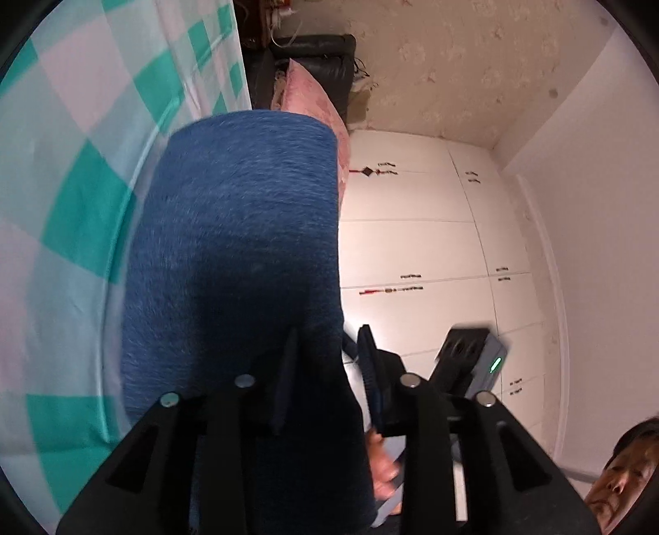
Q: Where along the depth axis is pixel (502, 381), counting from the camera?
A: 4.2 feet
Q: How far do you reckon pixel (506, 254) is from pixel (502, 381)?
A: 3.0 feet
Q: which of pixel (220, 204) and pixel (447, 136) does the camera see from farther away
A: Pixel (447, 136)
